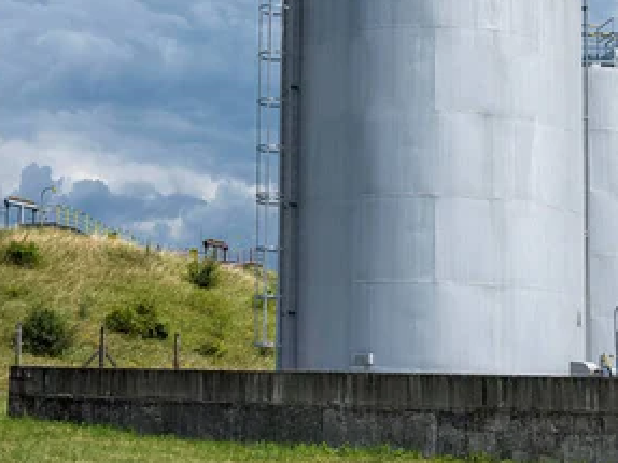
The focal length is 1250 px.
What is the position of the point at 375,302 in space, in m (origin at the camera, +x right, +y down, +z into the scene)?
(1.35, 1.43, 25.18)

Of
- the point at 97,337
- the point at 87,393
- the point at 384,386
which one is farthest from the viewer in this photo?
the point at 97,337

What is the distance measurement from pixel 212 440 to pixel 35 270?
42.1 meters

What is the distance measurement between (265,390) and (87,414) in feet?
15.5

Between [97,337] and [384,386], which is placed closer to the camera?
[384,386]

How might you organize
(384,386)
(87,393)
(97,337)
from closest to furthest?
(384,386), (87,393), (97,337)

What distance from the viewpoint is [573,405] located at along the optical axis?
66.3ft

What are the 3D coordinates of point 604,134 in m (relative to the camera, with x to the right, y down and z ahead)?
(8.21, -2.69, 34.35)

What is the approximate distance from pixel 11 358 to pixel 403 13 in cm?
3127

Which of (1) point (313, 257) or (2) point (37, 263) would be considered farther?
(2) point (37, 263)

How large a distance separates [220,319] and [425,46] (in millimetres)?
36789

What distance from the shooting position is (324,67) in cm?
2653

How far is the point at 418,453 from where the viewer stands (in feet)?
70.2

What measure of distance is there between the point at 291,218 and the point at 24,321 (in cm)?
3033

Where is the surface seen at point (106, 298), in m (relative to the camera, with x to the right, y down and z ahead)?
(-9.74, 3.20, 61.11)

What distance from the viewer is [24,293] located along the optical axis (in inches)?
2366

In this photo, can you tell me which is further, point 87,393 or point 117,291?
point 117,291

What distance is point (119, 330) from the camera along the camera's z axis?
2233 inches

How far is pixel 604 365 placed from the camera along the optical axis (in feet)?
97.7

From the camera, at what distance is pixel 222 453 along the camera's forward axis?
69.7 feet

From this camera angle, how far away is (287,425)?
74.6 feet

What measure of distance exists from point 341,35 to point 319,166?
9.22 feet

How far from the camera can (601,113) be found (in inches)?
1356
